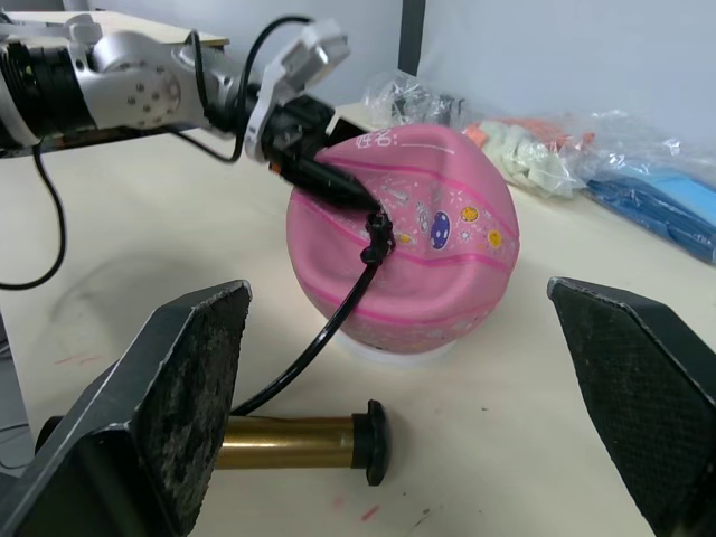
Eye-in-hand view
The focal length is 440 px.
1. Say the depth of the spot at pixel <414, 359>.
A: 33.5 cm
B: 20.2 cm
A
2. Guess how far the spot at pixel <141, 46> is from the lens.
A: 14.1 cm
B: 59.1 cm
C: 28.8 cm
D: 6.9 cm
C
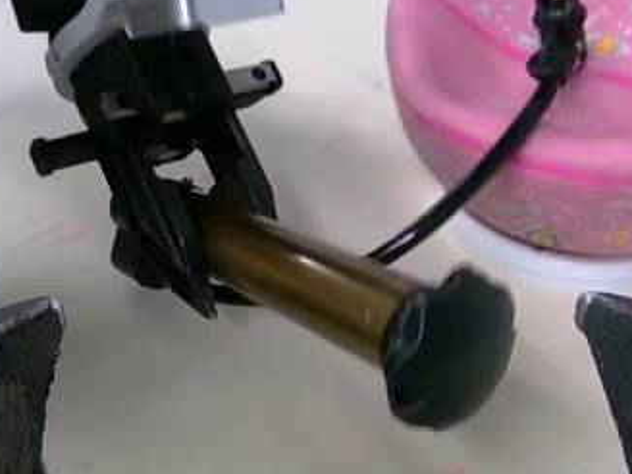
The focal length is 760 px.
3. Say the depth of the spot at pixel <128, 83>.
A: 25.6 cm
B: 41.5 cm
A
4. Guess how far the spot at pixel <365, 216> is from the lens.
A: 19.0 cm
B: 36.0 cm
B
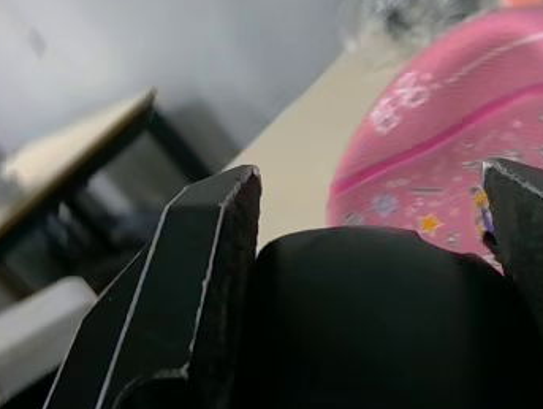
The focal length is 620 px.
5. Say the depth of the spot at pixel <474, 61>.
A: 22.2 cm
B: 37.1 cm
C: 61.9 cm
A
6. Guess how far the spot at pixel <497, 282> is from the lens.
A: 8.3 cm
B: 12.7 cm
A
